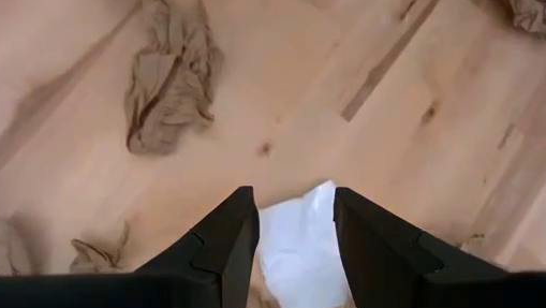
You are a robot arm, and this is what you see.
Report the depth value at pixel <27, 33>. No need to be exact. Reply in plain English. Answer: Looks like 23 centimetres.
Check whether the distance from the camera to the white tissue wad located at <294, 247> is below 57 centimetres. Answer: Yes.
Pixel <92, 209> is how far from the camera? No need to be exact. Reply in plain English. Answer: Roughly 23 centimetres from the viewpoint.
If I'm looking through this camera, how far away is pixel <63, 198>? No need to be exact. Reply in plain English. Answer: The depth is 23 centimetres.
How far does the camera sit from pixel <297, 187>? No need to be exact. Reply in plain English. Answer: Somewhere near 26 centimetres.
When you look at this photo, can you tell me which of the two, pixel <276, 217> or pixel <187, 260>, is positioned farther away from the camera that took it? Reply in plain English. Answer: Pixel <276, 217>, by depth.
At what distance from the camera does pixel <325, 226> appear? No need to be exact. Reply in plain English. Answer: The depth is 26 centimetres.
